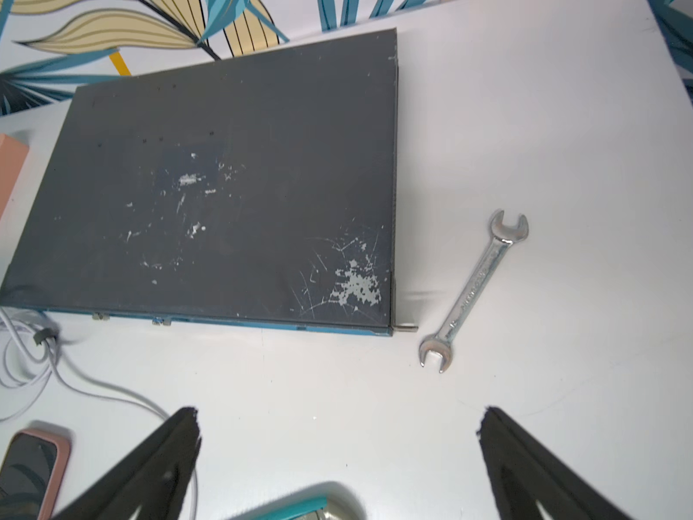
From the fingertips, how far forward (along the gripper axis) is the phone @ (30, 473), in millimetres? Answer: 108 millimetres.
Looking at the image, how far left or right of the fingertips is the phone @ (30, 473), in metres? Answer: 0.313 metres left.
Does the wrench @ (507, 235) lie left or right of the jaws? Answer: Right.
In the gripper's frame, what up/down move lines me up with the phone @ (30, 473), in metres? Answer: 0.229 metres down.
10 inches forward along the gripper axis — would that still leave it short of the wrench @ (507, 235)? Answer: No.
